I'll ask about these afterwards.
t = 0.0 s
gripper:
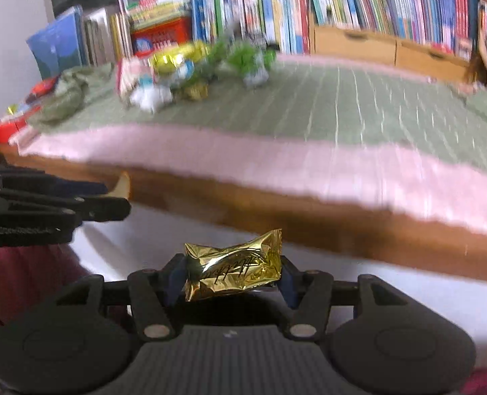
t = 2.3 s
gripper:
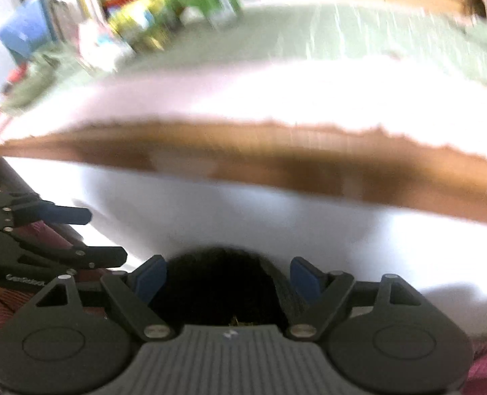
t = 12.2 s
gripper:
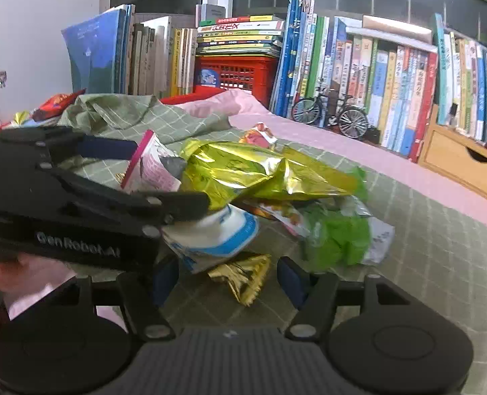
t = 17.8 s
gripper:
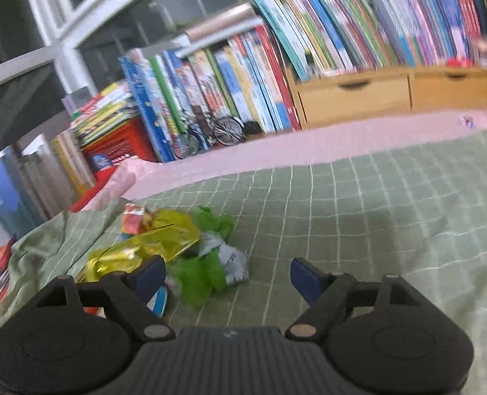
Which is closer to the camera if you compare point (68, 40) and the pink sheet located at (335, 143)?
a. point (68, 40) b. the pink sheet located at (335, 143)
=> b
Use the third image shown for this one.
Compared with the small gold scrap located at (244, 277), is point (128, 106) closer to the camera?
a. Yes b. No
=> b
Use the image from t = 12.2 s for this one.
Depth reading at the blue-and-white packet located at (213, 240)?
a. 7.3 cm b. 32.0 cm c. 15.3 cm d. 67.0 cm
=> c
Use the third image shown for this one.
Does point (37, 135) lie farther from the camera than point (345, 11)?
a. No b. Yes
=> a
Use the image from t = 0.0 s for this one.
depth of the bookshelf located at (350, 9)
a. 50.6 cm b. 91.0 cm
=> a
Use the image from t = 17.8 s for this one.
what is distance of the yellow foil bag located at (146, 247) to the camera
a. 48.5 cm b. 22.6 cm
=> b
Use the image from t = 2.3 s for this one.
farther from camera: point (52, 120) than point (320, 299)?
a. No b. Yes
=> b
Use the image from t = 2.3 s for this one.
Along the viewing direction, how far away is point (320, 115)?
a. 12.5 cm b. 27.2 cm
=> a
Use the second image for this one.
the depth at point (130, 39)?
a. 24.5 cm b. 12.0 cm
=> a
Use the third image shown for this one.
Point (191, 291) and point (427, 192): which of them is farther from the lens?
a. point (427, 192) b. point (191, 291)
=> a
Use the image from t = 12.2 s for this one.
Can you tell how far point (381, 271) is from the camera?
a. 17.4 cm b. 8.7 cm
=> a
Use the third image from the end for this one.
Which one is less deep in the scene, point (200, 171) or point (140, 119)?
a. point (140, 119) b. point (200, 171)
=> a
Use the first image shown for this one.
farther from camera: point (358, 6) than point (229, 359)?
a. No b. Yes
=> b
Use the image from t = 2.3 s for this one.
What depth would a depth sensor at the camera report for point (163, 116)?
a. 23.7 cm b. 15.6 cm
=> b
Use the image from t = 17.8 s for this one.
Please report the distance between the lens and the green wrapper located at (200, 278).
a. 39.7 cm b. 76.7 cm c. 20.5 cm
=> c
